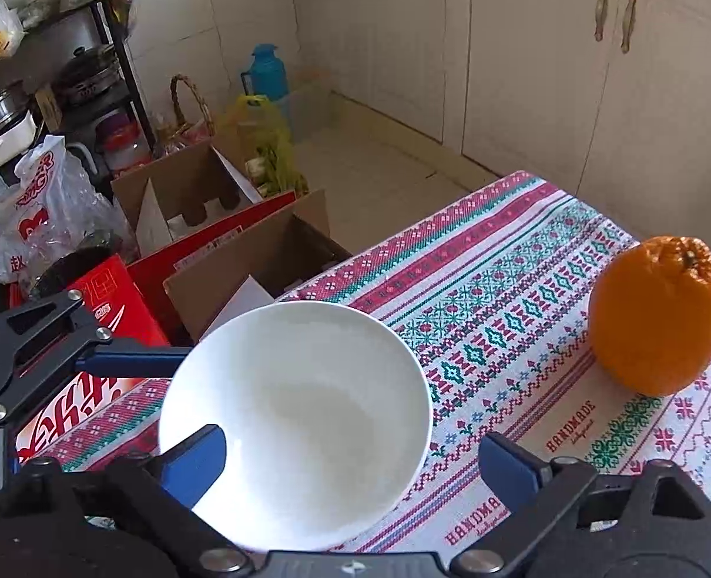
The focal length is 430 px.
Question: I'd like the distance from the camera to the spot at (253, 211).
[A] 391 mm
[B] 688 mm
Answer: [B]

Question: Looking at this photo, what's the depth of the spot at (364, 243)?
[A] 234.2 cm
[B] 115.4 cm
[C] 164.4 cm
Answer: [B]

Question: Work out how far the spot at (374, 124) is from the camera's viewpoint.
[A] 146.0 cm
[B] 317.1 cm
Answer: [A]

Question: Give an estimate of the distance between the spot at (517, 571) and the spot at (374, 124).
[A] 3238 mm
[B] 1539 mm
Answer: [B]

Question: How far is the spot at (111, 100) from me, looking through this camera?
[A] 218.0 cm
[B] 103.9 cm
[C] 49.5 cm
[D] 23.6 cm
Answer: [B]

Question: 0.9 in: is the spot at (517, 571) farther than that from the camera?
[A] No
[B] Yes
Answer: [B]

